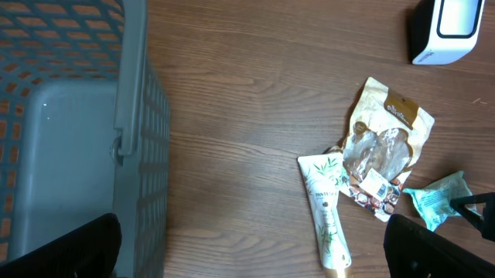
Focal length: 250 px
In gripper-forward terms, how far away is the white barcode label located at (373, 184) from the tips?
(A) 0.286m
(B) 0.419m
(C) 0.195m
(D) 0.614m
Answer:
A
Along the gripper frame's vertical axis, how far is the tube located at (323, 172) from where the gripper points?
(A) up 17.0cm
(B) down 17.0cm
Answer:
B
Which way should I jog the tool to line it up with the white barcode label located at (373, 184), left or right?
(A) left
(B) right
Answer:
B
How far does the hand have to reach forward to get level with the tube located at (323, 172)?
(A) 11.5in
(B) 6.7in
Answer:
A
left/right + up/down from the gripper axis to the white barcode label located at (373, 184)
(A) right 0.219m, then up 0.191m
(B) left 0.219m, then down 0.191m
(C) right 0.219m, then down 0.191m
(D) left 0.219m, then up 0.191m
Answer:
C
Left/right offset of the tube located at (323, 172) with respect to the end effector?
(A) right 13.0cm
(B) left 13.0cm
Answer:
A
